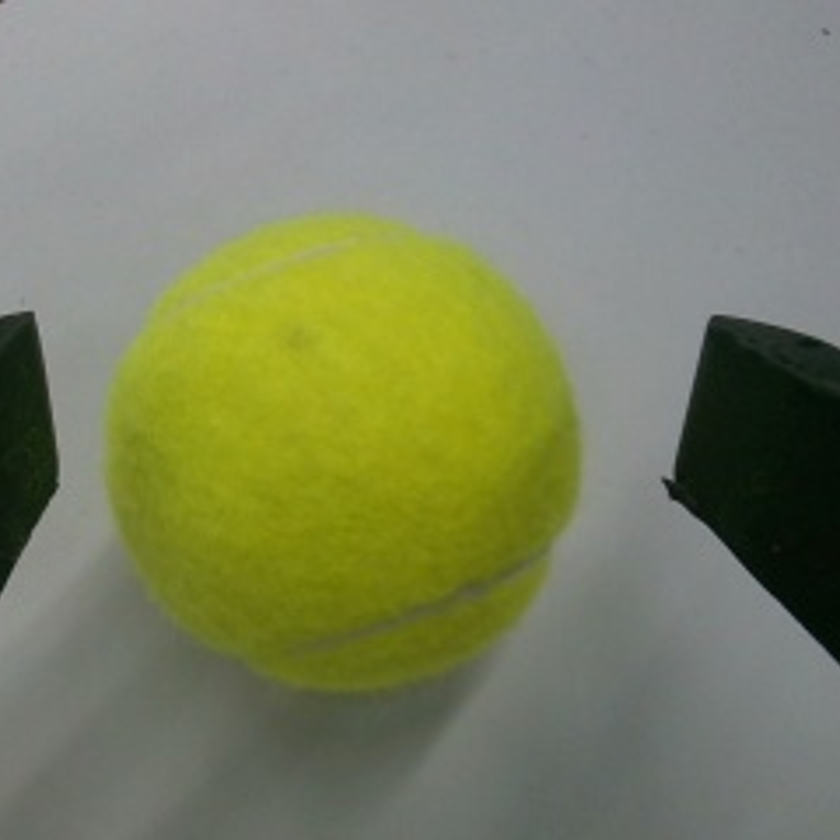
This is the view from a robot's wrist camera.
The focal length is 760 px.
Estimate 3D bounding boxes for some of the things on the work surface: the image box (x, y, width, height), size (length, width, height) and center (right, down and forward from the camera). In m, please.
yellow tennis ball: [105, 217, 476, 473]; [0.057, 0.051, 0.063]; [-0.013, 0.011, 0.109] m

